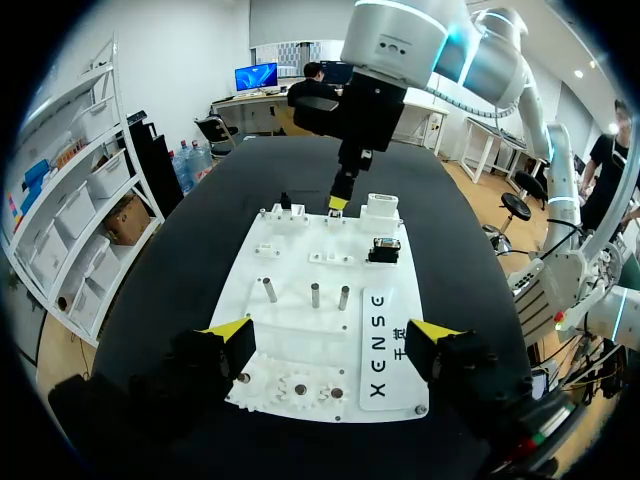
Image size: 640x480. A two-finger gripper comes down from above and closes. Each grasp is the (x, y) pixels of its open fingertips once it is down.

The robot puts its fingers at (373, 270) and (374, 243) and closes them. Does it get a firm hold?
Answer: Yes

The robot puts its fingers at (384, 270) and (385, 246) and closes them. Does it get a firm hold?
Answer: Yes

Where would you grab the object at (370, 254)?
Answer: [[362, 248], [403, 265]]

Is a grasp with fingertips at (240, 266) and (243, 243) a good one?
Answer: No

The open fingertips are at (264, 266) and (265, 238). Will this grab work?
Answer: Yes

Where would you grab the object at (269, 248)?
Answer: [[261, 240], [268, 262]]

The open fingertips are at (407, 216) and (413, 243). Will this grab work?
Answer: No

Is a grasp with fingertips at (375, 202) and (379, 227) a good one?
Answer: Yes

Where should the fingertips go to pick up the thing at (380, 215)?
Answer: [[365, 201], [398, 229]]

